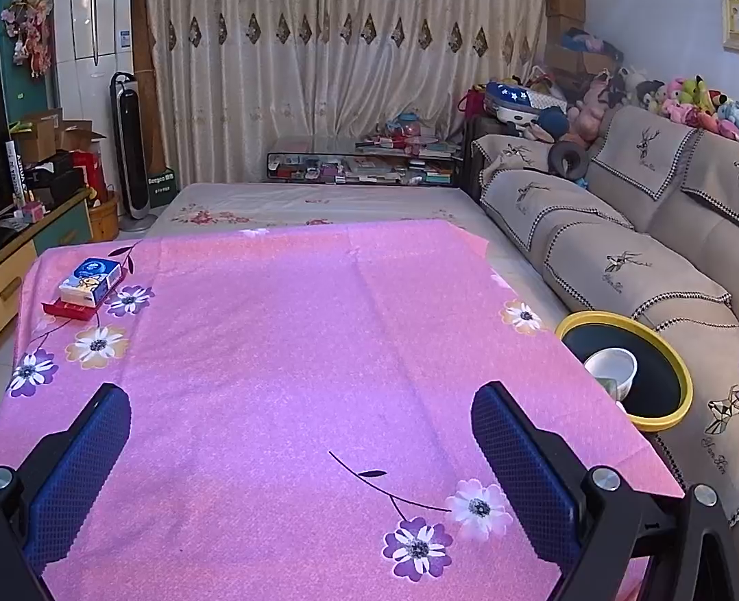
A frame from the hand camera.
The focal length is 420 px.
What's the depth of the spot at (504, 188) in this frame?
2.00 m
Which one's nearer, the spot at (520, 64) or the spot at (598, 211)?
The spot at (598, 211)
the camera and the spot at (35, 64) less than 0.7 m apart? Reply YES or NO.
NO
Measure how far the spot at (35, 64) and the spot at (520, 64) are from each other.
3.15 m
i need the depth for the spot at (378, 202)
2.30 m
Quick one: depth of the spot at (382, 167)?
2.62 m
Compute the depth of the spot at (85, 232) in camera coordinates.
1.82 m
Estimate, in the real 3D scene, the distance from the spot at (598, 211) to the spot at (504, 188).
0.52 m
